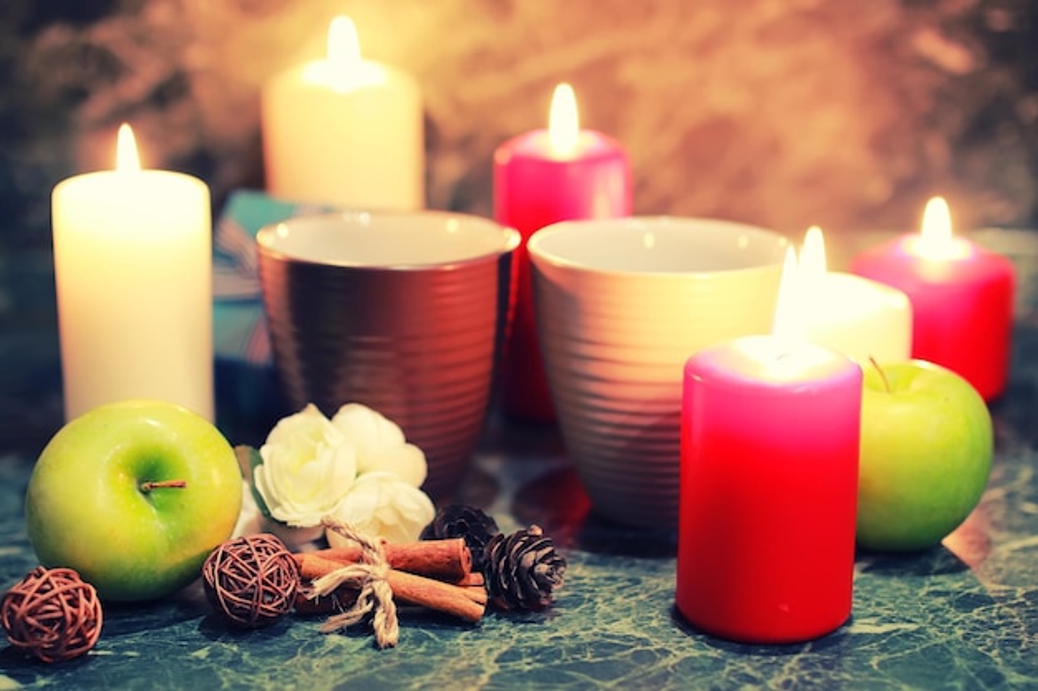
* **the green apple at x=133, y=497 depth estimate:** 0.89 meters
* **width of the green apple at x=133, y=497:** 0.08 meters
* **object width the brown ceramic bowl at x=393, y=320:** 0.10 meters
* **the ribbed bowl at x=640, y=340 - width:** 0.09 meters
